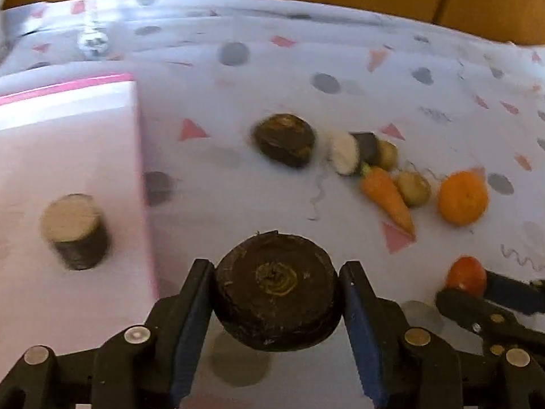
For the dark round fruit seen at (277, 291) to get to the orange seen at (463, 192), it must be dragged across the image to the right.
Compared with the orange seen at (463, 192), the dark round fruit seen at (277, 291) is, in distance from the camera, closer.
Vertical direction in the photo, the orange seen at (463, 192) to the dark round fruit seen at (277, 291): down.
